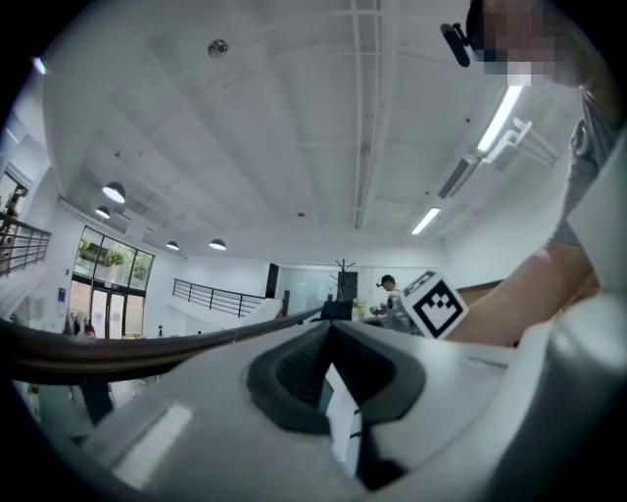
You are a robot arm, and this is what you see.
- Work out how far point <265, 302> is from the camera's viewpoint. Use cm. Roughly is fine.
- Point <265, 302> sits about 367 centimeters away.
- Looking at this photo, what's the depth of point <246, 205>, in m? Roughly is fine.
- I'd say 4.37 meters.
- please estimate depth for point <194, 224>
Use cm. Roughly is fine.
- Estimated at 506 centimeters.
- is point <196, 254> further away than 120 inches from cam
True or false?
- true
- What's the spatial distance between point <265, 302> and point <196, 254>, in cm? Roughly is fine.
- The distance is about 484 centimeters.
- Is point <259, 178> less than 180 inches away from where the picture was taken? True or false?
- true
